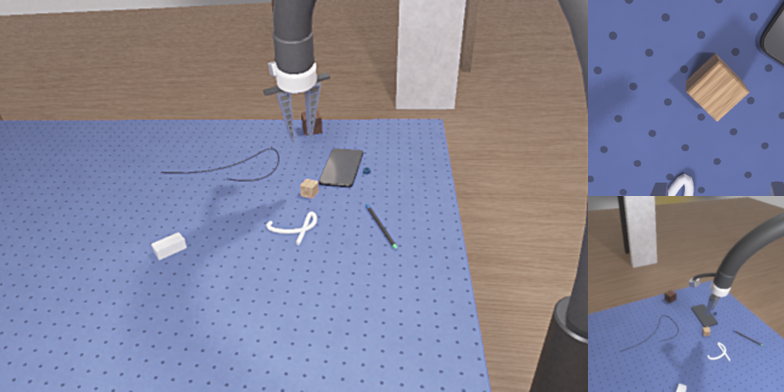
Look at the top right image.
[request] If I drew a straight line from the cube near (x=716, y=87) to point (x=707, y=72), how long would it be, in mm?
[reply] 11 millimetres
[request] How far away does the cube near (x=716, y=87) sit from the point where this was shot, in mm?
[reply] 214 millimetres
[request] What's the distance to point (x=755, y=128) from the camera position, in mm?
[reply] 251 millimetres
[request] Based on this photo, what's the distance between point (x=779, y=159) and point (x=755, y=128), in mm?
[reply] 30 millimetres
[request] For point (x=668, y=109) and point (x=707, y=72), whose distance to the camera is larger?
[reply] Point (x=668, y=109)
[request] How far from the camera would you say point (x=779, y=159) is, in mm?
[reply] 258 millimetres
